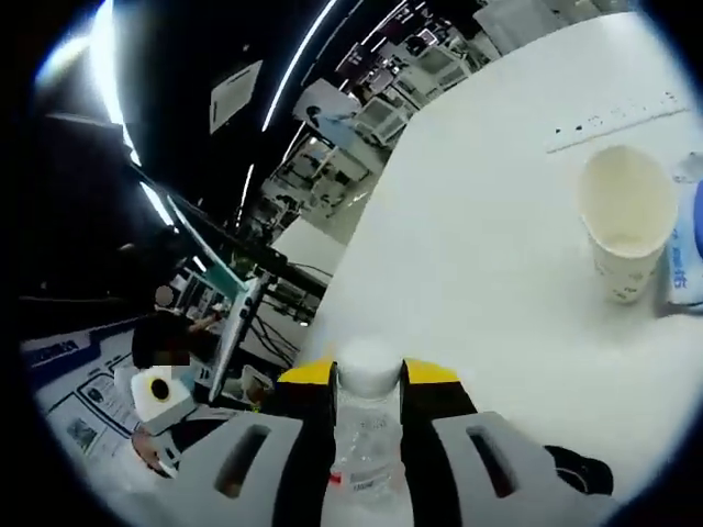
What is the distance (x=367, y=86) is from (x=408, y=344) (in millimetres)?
3030

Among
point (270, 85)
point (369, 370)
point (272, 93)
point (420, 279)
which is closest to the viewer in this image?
point (369, 370)

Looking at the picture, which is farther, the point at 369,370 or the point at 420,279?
the point at 420,279

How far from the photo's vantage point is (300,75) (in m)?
4.087

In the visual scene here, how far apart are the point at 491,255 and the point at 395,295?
0.451ft

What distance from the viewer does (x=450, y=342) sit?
0.642 feet

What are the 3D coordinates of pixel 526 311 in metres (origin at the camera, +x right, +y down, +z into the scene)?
(0.130, 0.044, 0.149)

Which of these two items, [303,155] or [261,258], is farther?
[303,155]

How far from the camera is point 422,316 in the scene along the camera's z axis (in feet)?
0.800

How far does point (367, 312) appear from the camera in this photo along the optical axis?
1.099ft

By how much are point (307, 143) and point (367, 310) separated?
528.5 centimetres

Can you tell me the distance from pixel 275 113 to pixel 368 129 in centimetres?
330.5

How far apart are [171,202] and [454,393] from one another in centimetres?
47.2

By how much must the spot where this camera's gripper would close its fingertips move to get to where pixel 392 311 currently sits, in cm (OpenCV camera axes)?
(2.6, 1.6, 16.2)

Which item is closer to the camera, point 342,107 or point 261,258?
point 261,258

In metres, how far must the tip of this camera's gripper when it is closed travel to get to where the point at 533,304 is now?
0.126

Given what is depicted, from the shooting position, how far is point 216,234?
0.483m

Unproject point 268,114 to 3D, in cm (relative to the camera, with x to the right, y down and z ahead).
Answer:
(-207.8, -308.6, 407.9)

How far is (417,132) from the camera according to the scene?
621mm

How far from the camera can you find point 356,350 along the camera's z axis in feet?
0.355

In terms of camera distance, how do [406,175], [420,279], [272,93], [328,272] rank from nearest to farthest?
[420,279] → [406,175] → [328,272] → [272,93]

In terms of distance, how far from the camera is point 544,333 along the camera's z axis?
12.6cm

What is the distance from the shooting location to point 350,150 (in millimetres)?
3261

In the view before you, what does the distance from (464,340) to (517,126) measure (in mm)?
321

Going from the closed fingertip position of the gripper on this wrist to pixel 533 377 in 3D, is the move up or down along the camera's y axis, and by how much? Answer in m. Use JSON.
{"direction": "down", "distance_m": 0.031}

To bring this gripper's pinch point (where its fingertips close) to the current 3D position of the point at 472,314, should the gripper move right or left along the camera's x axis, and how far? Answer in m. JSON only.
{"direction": "right", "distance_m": 0.089}

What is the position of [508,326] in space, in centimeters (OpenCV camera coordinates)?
(11.7, 5.8, 15.6)
